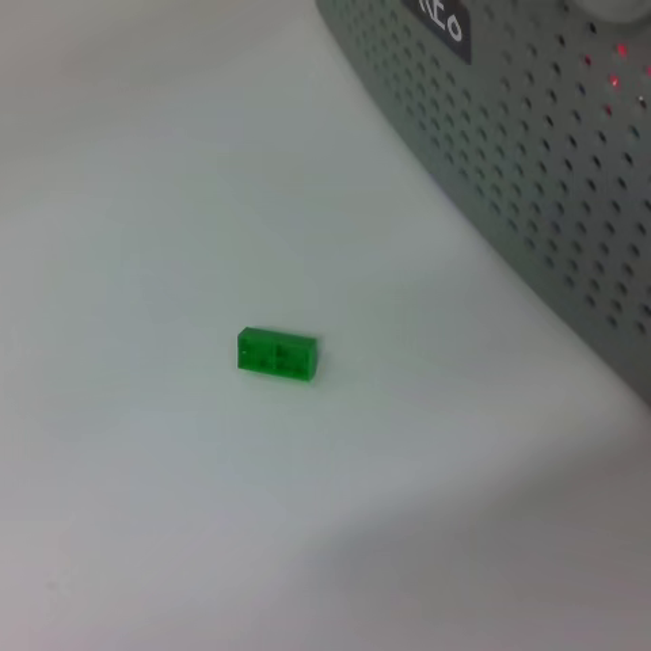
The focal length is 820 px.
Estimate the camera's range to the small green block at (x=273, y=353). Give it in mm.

334 millimeters

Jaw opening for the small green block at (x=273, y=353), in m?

0.017 meters

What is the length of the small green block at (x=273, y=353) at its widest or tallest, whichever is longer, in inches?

1.3 inches

